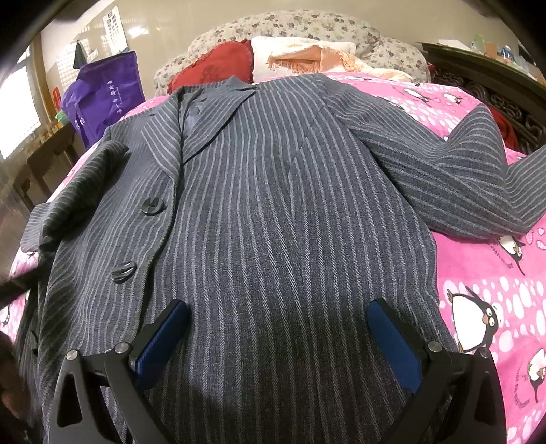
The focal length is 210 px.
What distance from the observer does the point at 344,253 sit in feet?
0.377

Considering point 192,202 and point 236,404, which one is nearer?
point 236,404

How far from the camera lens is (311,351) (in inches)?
3.56

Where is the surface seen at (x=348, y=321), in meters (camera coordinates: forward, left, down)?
(0.097, -0.038, 0.041)

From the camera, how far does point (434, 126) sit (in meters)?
0.186

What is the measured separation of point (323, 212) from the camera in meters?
0.128

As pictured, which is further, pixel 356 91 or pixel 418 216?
pixel 356 91

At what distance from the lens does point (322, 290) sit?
10.7 centimetres

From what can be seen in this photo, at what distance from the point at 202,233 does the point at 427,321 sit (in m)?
0.146

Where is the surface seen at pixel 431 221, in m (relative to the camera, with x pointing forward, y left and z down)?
(0.120, -0.113, -0.014)

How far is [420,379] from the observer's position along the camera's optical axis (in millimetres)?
47

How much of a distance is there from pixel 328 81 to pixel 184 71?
78.6 centimetres

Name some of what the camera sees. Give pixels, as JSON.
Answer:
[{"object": "purple bag", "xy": [102, 99]}]

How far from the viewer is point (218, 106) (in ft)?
0.736

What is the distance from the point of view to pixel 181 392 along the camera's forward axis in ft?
0.254

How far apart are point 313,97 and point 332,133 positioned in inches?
2.92

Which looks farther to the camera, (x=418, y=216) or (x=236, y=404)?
(x=418, y=216)

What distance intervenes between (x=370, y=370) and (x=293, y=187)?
121 millimetres
